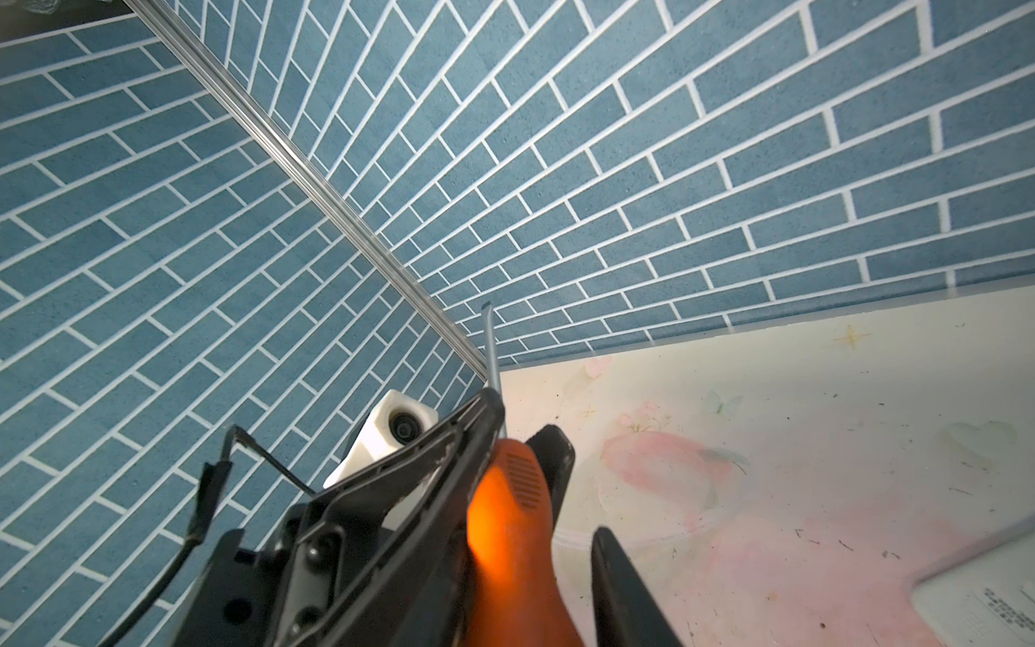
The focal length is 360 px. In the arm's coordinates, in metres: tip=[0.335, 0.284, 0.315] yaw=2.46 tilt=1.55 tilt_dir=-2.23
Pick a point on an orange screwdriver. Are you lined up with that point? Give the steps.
Orange screwdriver: pixel (512, 503)
Spot straight below the gripper: (522, 548)
Error right in the image ≈ 0.007 m, after correcting for the viewing angle (in raw pixels, the point is left of the landing spot)
Error up in the image ≈ 0.001 m
Image right, in the arm's axes = (cos(yaw), sin(yaw)) = (cos(2.46), sin(2.46)) = (-0.777, 0.630)
Image up, in the arm's axes = (-sin(yaw), cos(yaw)) = (-0.630, -0.777)
Move = error right * image right + error up * image up = 0.007 * (-0.777, 0.630) + 0.001 * (-0.630, -0.777) = (-0.006, 0.004) m
New position = tip + move = (0.335, 0.284) + (-0.006, 0.004) = (0.329, 0.288) m
Distance to move = sqrt((-0.006)^2 + 0.004^2) = 0.007 m
Lined up (within 0.02 m)? 0.007 < 0.02, so yes
